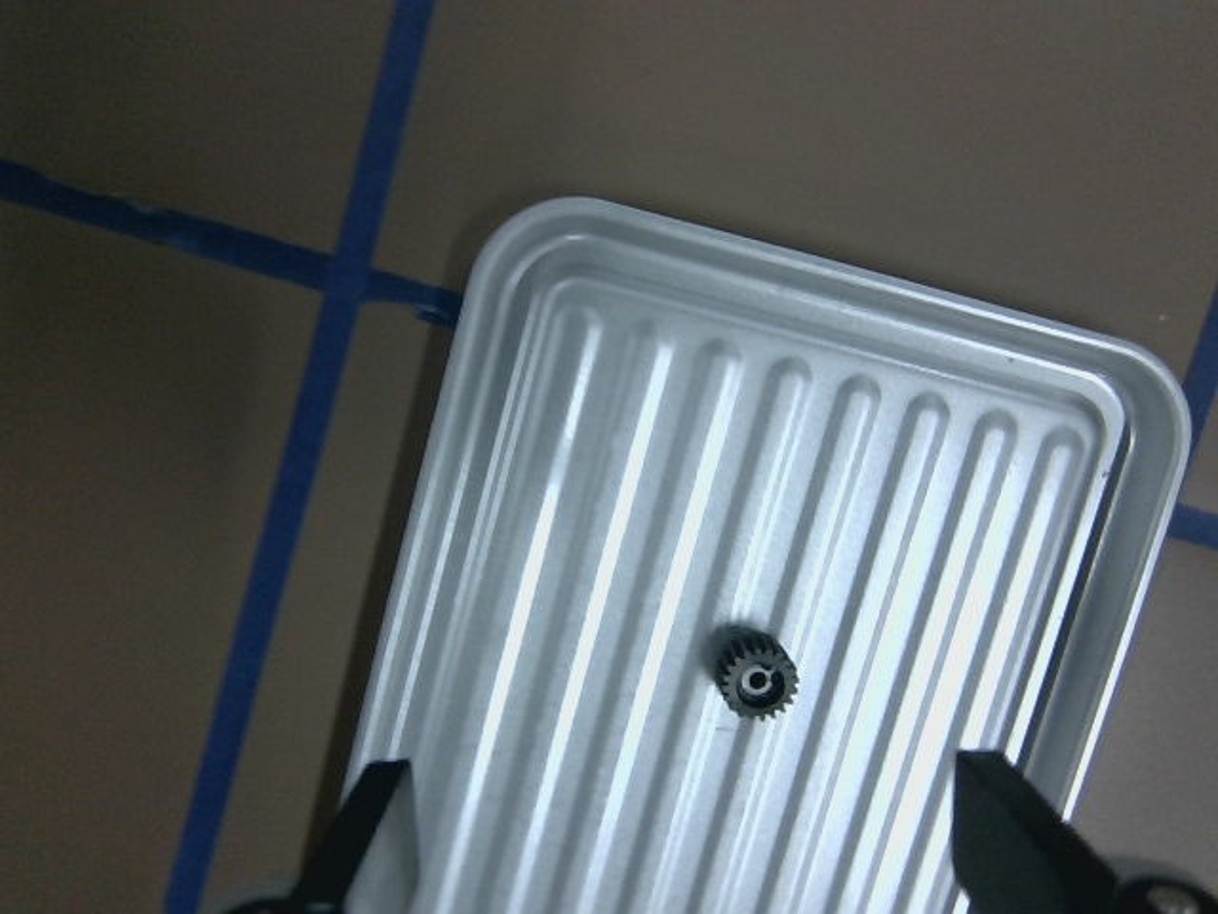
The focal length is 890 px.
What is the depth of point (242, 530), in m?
0.243
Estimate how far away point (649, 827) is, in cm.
25.8
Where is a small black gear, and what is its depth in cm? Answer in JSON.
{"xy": [754, 671], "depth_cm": 24.4}
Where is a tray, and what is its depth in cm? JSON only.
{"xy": [705, 429], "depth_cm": 24.5}
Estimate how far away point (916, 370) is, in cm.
24.6
